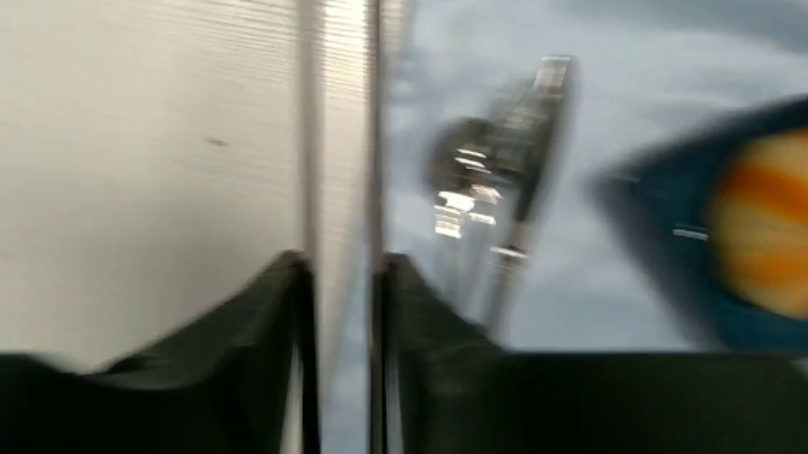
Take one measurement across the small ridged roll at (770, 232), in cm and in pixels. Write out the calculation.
Real span ≈ 10.0 cm
Opposite edges: (770, 136), (770, 311)
Span in pixels = 311 - 136 = 175 px
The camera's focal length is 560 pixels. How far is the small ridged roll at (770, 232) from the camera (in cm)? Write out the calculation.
Depth = focal length · real span / span in pixels = 560 · 10.0 / 175 = 32.0 cm
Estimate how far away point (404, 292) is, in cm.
11.1
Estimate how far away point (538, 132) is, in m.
0.30
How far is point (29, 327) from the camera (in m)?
0.28
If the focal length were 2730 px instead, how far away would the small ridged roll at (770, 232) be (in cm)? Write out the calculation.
Depth = focal length · real span / span in pixels = 2730 · 10.0 / 175 = 156.0 cm
